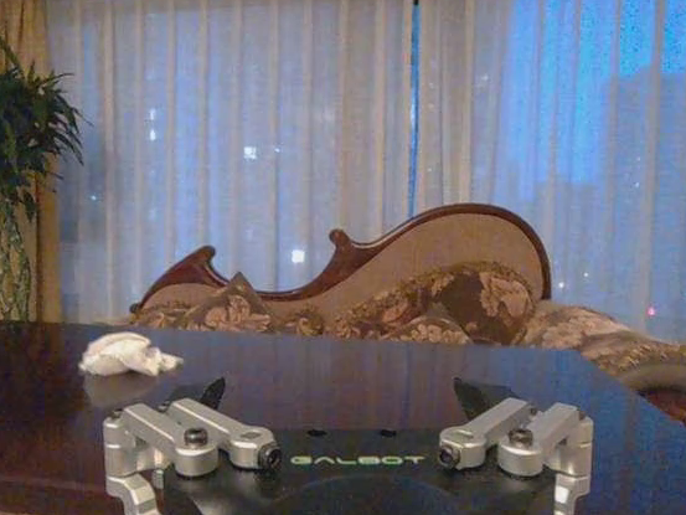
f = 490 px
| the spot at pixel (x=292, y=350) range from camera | 0.63 m |
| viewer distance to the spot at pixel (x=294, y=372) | 0.53 m |
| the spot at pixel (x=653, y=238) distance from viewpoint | 2.45 m |
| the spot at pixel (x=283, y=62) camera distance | 2.62 m |
